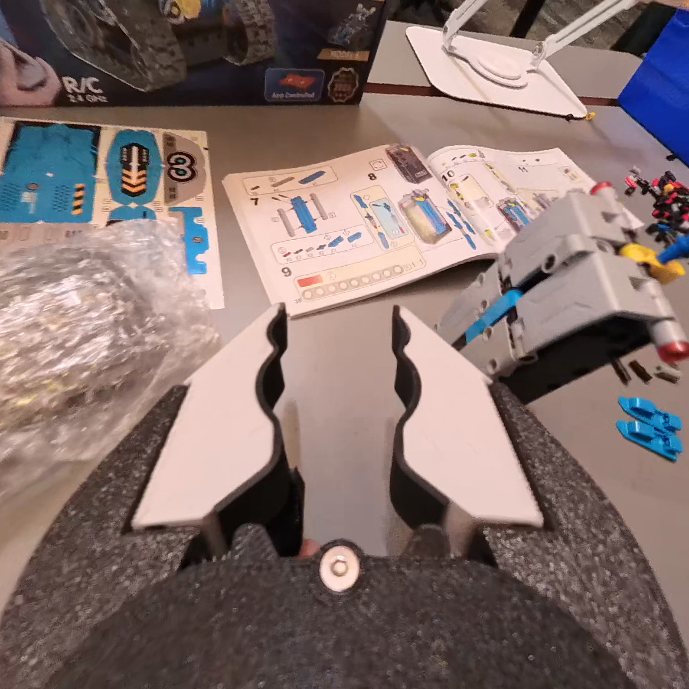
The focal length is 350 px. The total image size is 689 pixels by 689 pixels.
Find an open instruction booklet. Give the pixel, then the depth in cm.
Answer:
[360,223], 25.2 cm

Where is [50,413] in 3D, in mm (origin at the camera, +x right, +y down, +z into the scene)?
(-107, 25, 127)

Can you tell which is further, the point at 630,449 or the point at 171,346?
the point at 630,449

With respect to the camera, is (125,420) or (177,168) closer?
(125,420)

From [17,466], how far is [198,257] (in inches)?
5.39

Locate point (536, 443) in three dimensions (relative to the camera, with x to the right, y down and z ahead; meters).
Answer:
(0.042, 0.021, 0.076)

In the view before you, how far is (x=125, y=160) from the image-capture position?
9.55 inches

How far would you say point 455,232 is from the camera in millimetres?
250

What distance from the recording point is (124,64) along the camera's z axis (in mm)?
245

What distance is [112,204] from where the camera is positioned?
22.2 cm

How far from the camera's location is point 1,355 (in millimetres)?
123

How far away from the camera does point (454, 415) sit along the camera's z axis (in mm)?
83

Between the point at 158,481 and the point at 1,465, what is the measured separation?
0.103 meters

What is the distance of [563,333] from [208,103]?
322 mm

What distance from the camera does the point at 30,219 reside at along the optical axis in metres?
0.204

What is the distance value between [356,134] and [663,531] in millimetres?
364

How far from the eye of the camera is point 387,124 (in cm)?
34.0

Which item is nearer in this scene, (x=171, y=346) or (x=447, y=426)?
(x=447, y=426)

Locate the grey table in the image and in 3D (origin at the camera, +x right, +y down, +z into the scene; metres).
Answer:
[334, 399], at (-0.005, 0.030, 0.193)

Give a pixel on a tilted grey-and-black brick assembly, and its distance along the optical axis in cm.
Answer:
[568, 308], 11.9 cm
